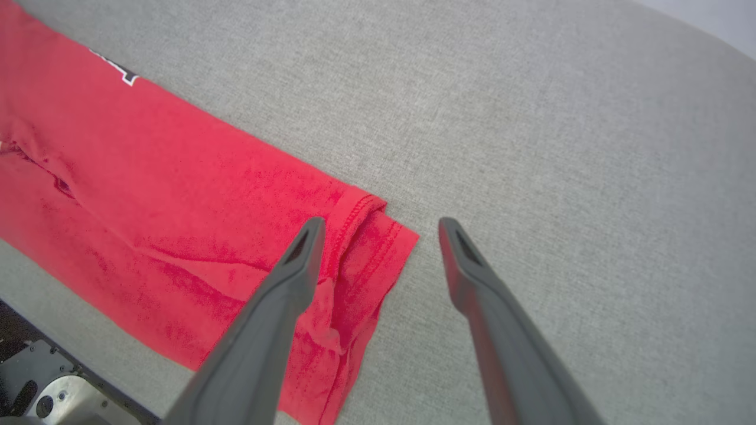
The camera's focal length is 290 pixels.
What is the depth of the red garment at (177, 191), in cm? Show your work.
Actual span ~ 14.3 cm
Edges: (110, 317), (216, 119)
Span in pixels = sqrt((216 - 110)**2 + (317 - 119)**2) = 225 px
Depth = focal length * actual span / span in pixels = 290 * 14.3 / 225 = 18.4 cm
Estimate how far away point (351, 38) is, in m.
0.229
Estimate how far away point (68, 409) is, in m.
0.156
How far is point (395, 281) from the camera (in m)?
0.180
